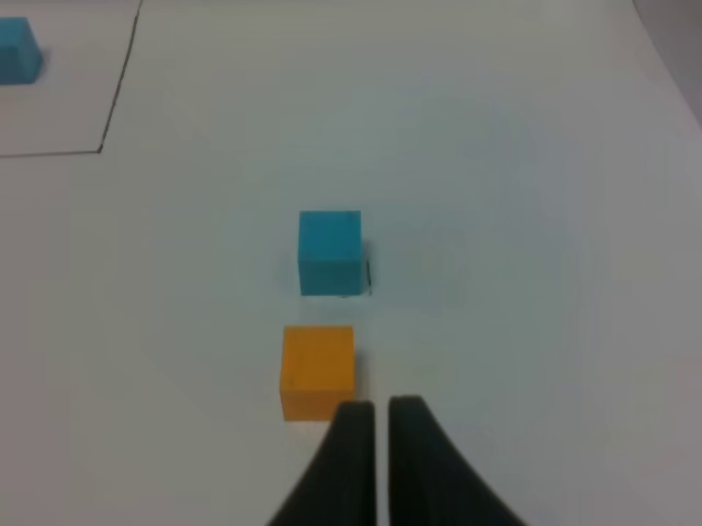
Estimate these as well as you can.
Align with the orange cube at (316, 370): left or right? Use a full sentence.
Relative to the end effector, the orange cube at (316, 370) falls on the left.

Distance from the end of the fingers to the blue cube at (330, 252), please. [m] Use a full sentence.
Right now, the blue cube at (330, 252) is 0.299 m from the gripper tips.

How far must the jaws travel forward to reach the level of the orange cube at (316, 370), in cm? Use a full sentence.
The along-axis distance from the fingertips to the orange cube at (316, 370) works out to 21.6 cm.

